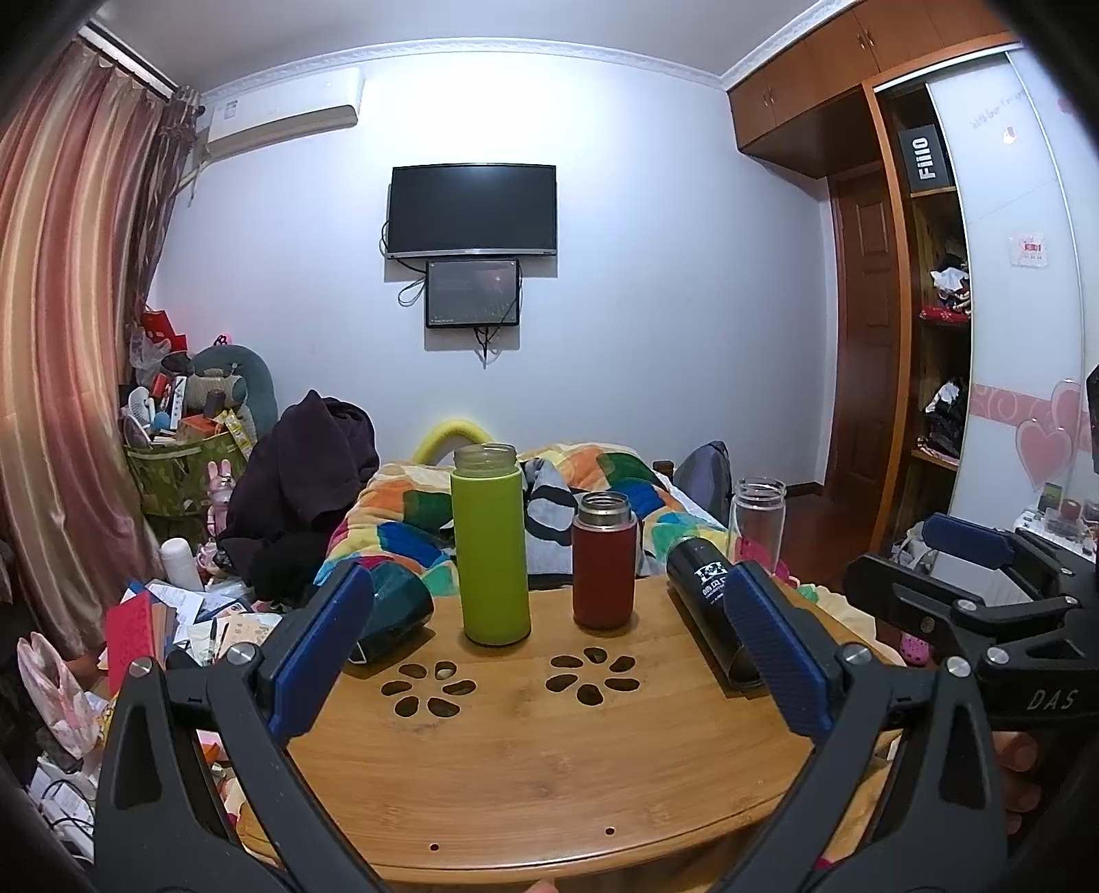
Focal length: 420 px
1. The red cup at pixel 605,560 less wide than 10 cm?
yep
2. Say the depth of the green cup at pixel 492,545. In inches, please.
13.6 in
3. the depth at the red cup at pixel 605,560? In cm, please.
37.0 cm
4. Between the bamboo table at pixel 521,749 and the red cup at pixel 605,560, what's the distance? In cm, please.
18.4 cm
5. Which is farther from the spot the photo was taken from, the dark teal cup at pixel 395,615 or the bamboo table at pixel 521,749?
the dark teal cup
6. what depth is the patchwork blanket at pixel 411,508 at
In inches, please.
34.8 in
